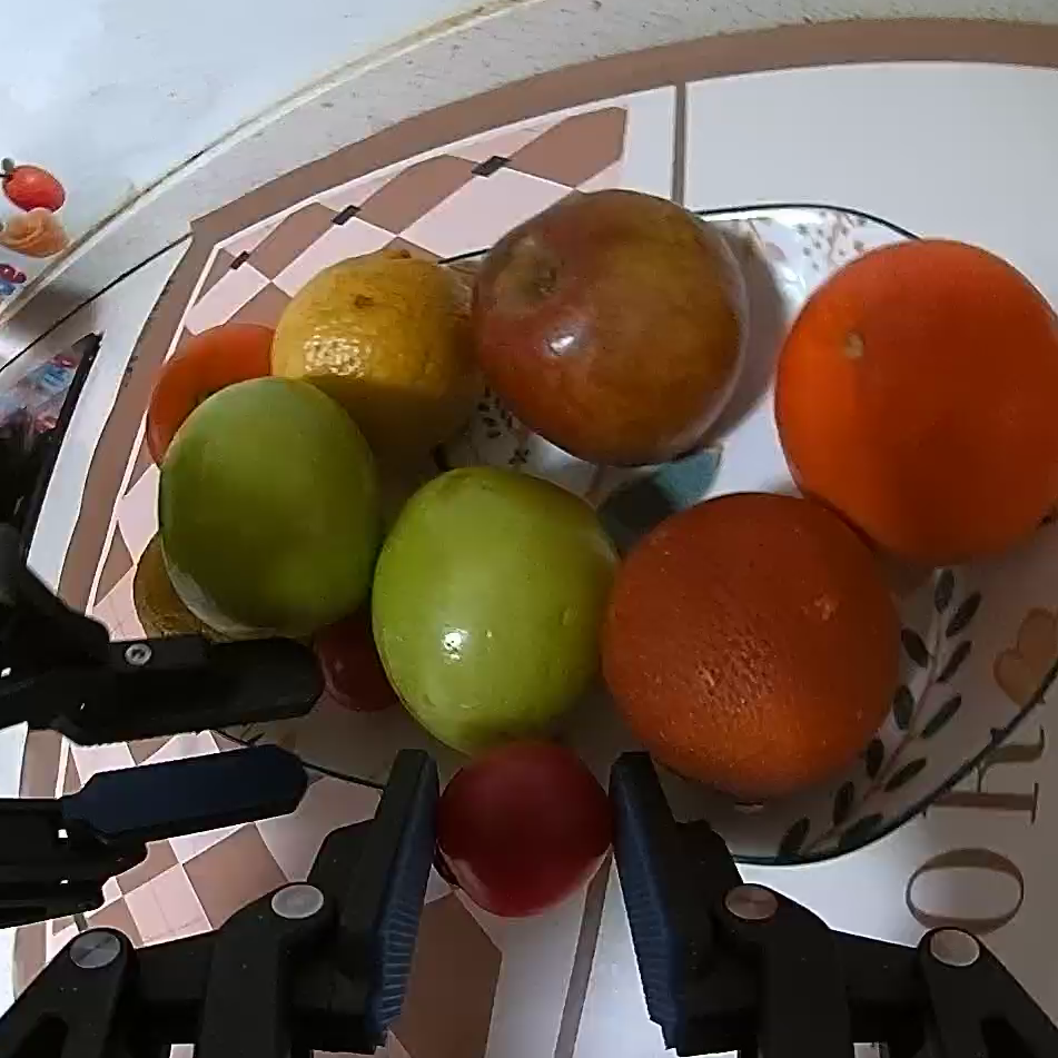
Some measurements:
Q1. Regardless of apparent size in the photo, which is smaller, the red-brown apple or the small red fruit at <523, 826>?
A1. small red fruit

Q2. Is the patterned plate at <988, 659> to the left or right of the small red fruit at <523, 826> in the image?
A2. right

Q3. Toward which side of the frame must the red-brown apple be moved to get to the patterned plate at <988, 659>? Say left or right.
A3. right

